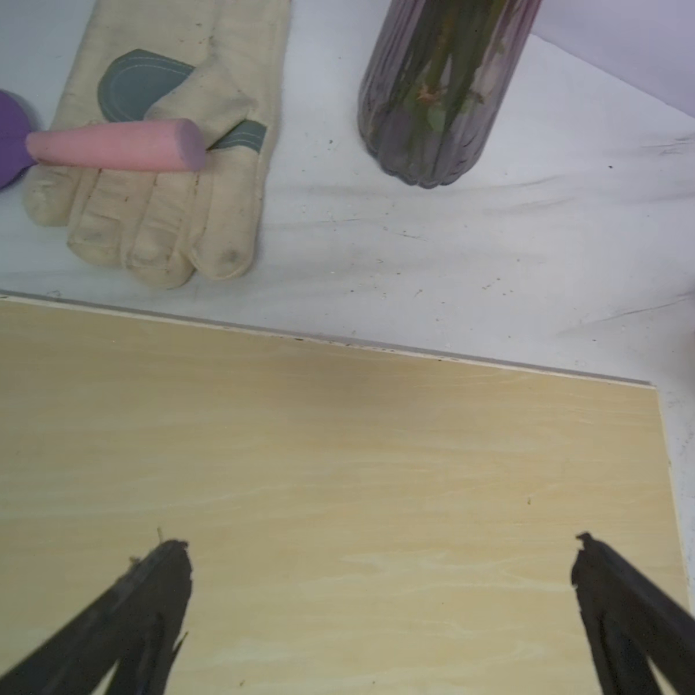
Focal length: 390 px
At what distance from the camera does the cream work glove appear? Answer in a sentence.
Along the camera's viewing axis, the cream work glove is 27.7 cm out.

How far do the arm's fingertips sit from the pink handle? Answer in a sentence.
The gap from the gripper tips to the pink handle is around 25.3 cm.

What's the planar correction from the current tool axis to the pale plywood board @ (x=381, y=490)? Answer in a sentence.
The alignment correction needed for the pale plywood board @ (x=381, y=490) in the tool frame is 0.6 cm left and 9.8 cm down.

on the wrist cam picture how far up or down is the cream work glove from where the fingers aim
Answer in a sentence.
To bring the jaws onto the cream work glove vertically in the wrist view, the gripper should travel 13.1 cm up.

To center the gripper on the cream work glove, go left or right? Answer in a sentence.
To reach the cream work glove, the hand has to go left.

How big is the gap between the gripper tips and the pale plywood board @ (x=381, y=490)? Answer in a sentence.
The distance separating the pale plywood board @ (x=381, y=490) from the fingertips is 15.2 cm.

